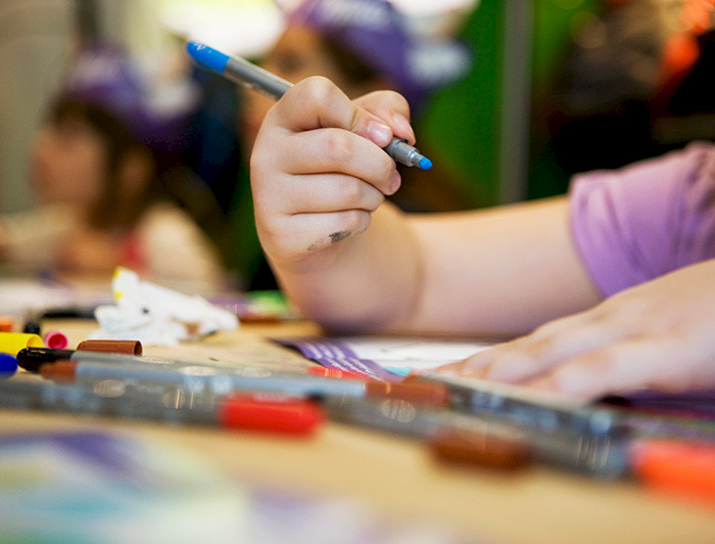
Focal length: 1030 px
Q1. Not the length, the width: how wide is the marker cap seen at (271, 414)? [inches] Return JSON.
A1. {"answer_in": 0.4}

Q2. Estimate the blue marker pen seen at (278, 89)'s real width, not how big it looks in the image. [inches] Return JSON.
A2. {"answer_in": 0.4}

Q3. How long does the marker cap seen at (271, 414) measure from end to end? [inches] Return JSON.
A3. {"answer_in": 1.4}

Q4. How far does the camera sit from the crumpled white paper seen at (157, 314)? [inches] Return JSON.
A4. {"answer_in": 20.7}

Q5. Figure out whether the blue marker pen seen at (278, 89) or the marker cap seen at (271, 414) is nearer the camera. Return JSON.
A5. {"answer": "marker cap"}

